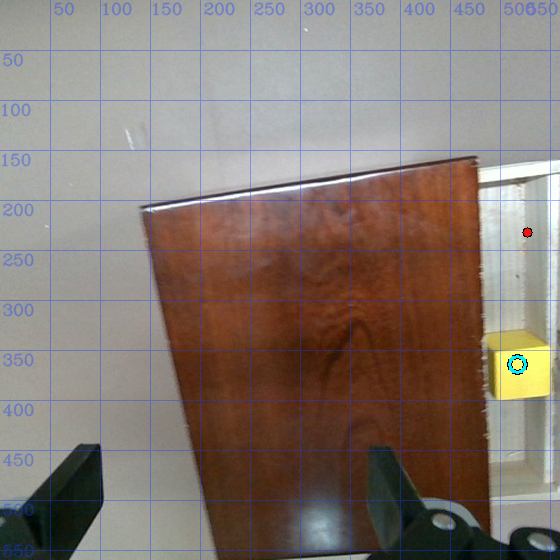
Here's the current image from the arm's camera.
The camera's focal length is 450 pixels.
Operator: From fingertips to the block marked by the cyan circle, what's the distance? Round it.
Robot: Approximately 34 cm.
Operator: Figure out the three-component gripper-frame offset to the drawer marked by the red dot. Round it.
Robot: Right by 25 cm, up by 9 cm and forward by 26 cm.
